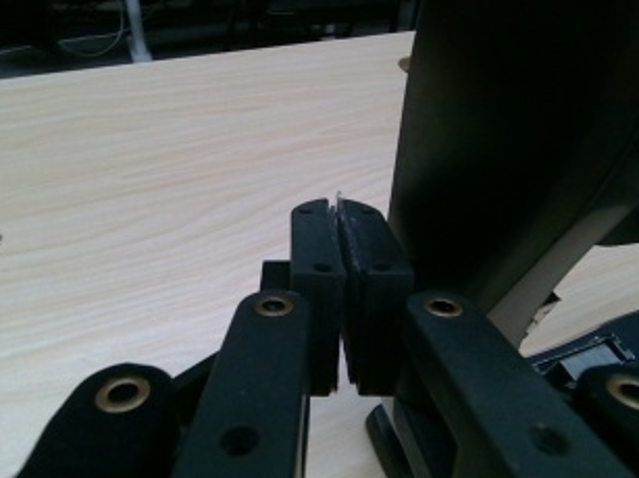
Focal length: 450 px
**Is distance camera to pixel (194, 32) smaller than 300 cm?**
Yes

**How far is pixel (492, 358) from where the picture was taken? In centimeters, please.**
The depth is 6.3 cm.

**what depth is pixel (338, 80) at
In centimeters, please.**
About 48.5 cm.

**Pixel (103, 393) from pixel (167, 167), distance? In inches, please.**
It's about 12.9 in.

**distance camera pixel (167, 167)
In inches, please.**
About 14.2 in.

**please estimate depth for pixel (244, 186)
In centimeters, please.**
I'd estimate 35.8 cm.

